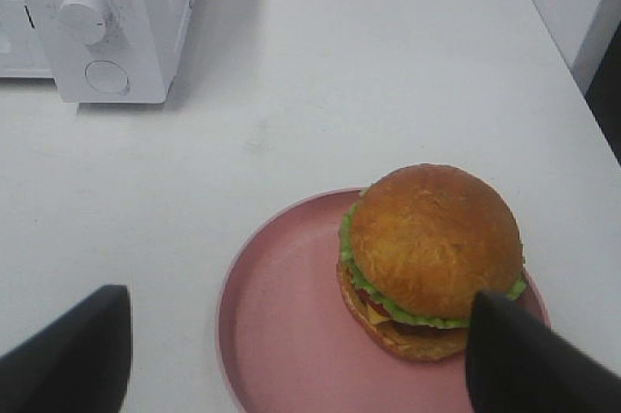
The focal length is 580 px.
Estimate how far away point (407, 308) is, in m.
0.329
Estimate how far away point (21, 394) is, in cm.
7.4
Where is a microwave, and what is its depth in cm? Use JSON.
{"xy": [79, 2], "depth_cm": 43.5}
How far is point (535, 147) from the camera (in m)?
0.501
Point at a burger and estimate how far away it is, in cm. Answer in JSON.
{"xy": [430, 236], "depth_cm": 32.1}
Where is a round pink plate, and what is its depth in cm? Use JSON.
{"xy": [344, 408], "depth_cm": 34.5}
